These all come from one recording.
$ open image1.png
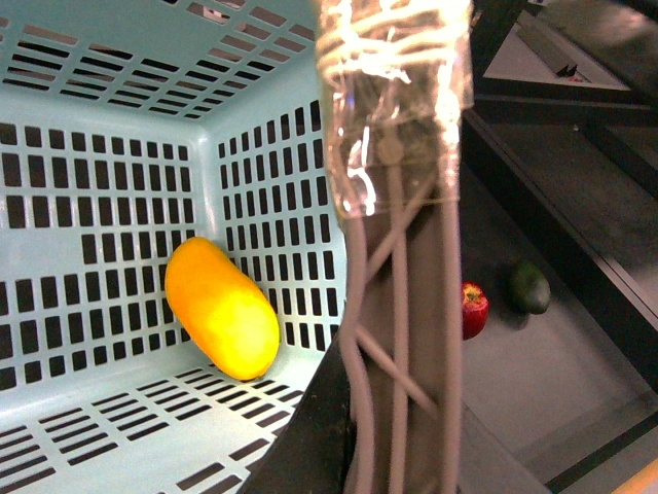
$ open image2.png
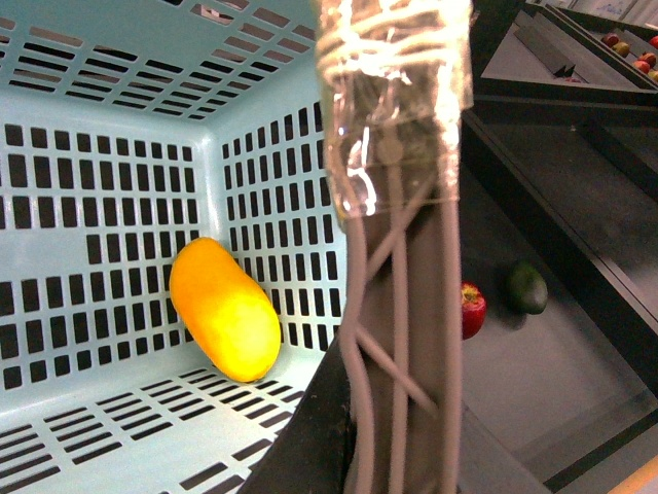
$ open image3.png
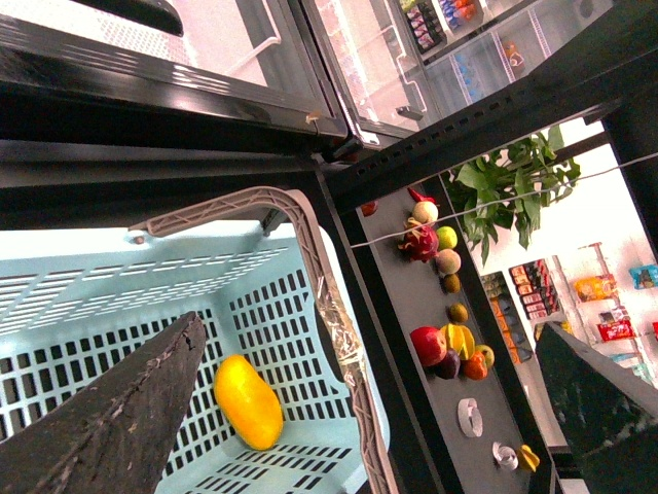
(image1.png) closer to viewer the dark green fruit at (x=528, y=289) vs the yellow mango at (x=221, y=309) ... The yellow mango
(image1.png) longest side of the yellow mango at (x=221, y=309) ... 4.1 inches
